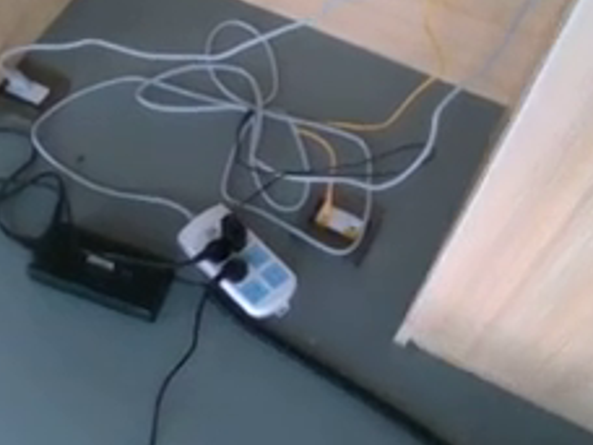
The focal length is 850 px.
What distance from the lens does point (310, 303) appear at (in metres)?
1.144

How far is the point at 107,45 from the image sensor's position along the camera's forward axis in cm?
129.5

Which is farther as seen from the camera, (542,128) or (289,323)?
(289,323)

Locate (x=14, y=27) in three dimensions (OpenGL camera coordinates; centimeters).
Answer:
(-40.7, 27.8, -123.3)

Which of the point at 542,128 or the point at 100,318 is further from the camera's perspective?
the point at 100,318

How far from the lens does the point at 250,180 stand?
3.978 feet

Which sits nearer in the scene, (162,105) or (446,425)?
(446,425)

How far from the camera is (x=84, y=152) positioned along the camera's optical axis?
1.208m

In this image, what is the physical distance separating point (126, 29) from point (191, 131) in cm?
20.9

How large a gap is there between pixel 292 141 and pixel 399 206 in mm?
178

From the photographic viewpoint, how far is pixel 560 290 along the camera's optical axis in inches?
35.27

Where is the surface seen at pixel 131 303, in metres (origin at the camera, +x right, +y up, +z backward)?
(-0.211, -0.105, -1.083)

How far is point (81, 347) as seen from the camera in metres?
1.071

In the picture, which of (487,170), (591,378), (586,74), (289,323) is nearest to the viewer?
(586,74)

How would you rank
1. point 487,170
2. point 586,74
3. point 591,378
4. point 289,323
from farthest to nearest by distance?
1. point 289,323
2. point 591,378
3. point 487,170
4. point 586,74

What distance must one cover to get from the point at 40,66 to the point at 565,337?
821 mm

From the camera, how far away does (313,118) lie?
4.183 feet

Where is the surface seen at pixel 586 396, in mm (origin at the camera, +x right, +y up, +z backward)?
(340, -208, -1030)

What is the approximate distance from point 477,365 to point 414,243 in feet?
0.660

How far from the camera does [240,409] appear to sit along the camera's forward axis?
1.062m

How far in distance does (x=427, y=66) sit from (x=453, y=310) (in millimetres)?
461

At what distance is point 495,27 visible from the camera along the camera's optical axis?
4.017 ft

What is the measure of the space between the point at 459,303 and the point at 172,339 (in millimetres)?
364
